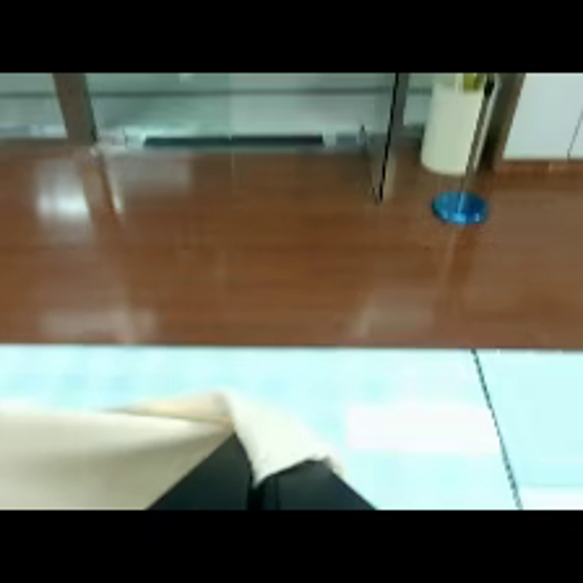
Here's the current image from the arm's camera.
In this picture, how far from the camera is the point at (271, 186) in feet?
Answer: 4.5 ft
What's the distance from my viewpoint to the point at (204, 206) in feet?
Answer: 4.4 ft
Depth-wise, the point at (74, 318) or the point at (441, 115): which comes first?
Answer: The point at (74, 318)
what depth is the point at (581, 274) at
Measure in feet.
Answer: 3.7 ft
Along the viewing direction, how far away is the point at (490, 217) in feet?
Answer: 4.2 ft
So how far away from us is the point at (173, 245) in this picture in feet?
Answer: 4.0 ft
